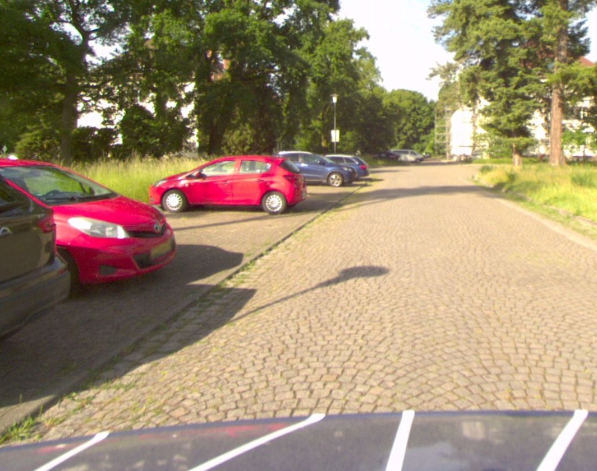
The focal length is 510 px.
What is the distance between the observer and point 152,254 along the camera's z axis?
665cm

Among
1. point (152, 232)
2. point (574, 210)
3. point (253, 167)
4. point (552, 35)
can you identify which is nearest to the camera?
point (152, 232)

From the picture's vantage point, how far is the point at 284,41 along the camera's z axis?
4220 centimetres

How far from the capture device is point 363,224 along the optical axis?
37.8 ft

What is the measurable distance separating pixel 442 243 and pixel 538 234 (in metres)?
2.19

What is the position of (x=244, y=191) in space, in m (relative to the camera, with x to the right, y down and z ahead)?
(-1.14, -1.13, 13.36)

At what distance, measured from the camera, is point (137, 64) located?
114 feet

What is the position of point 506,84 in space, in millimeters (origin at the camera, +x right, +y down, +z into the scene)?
(14380, -10189, 31816)

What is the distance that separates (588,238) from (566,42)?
2641 centimetres

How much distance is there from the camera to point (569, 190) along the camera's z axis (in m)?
15.9

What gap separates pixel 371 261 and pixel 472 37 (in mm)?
28280

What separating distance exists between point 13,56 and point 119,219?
32439 mm

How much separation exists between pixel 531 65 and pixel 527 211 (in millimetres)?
26829

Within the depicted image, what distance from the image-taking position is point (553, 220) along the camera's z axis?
11634 mm

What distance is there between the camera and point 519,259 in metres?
7.40

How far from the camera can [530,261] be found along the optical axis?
23.8 feet

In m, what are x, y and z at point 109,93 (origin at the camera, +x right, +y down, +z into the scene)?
(-12.79, -10.30, 39.03)

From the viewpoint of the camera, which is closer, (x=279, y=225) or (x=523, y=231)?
(x=523, y=231)

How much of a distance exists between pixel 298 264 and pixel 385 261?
1.33 meters

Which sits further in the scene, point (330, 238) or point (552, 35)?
point (552, 35)

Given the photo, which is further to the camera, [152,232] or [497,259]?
[497,259]

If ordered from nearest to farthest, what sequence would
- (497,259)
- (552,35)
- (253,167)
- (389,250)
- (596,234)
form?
(497,259) < (389,250) < (596,234) < (253,167) < (552,35)

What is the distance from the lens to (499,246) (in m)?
8.34
